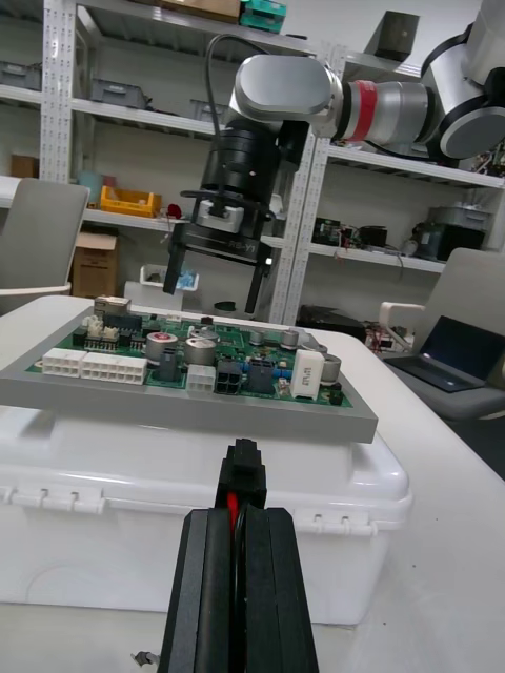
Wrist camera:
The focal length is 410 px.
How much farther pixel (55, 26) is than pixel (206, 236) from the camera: 1.6 m.
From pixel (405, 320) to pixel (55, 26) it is 2.2 m.
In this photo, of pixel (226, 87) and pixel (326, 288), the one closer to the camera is pixel (226, 87).
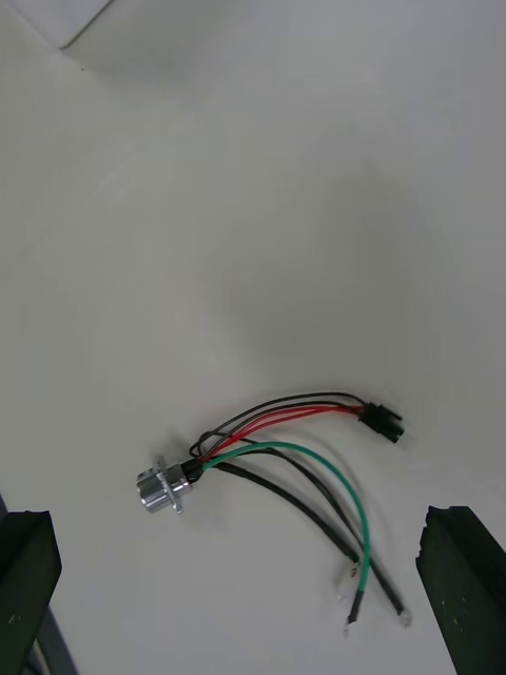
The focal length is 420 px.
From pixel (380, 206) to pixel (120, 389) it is 0.2 m.
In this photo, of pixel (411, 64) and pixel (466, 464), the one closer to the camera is pixel (466, 464).
